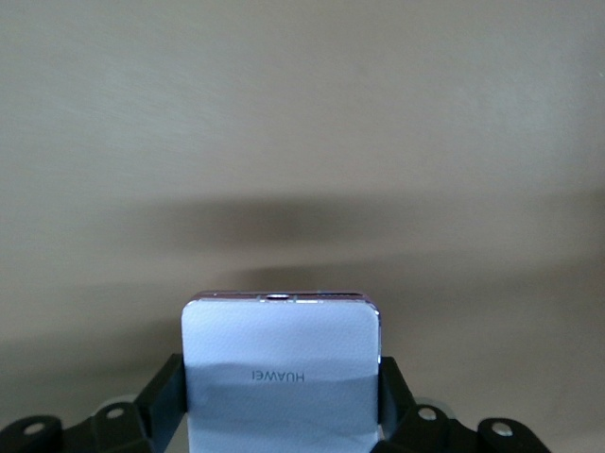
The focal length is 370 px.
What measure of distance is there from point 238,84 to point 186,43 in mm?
33

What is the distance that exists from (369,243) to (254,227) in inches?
2.91

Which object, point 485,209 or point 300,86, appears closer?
point 300,86

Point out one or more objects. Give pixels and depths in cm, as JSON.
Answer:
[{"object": "white-lavender phone", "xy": [279, 350], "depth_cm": 13.9}]

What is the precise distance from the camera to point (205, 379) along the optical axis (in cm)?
14.1

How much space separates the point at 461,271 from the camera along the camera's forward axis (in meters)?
0.26

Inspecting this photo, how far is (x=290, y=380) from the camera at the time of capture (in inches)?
5.49

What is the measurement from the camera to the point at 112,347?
8.45 inches

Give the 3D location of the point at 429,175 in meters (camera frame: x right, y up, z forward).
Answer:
(0.080, 0.036, 0.236)

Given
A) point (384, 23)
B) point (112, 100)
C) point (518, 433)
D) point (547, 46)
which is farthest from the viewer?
point (547, 46)

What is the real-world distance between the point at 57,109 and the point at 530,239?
306 millimetres

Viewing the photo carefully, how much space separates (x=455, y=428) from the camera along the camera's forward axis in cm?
10.6

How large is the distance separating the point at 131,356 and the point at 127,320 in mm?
23

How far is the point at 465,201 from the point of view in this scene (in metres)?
0.24

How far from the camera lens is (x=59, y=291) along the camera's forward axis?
0.20m

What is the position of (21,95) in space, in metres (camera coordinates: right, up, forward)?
(-0.141, 0.067, 0.181)

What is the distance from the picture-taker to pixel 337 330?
13.8 centimetres

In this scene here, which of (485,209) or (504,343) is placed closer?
(485,209)
